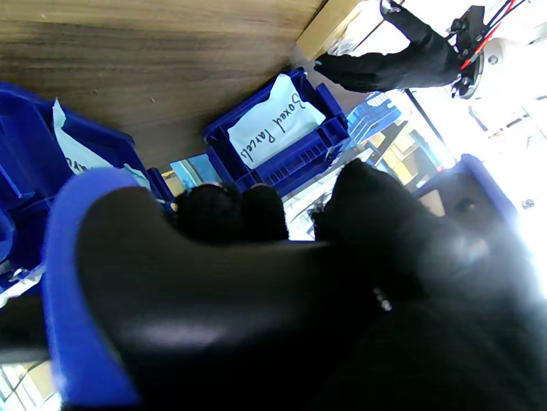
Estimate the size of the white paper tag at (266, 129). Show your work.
True span ≈ 12.2 cm
Opposite edges: (239, 154), (300, 99)
Span in the image = √((300 − 239)² + (154 − 99)²) = 82 px
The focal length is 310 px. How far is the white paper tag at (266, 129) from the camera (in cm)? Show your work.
Distance from the camera = focal length × true span ÷ span in the image = 310 × 12.2 ÷ 82 = 46.1 cm
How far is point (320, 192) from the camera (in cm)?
87.3
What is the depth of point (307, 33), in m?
0.42
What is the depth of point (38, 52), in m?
0.23
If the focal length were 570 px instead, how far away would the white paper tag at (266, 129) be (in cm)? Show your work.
Distance from the camera = focal length × true span ÷ span in the image = 570 × 12.2 ÷ 82 = 84.8 cm
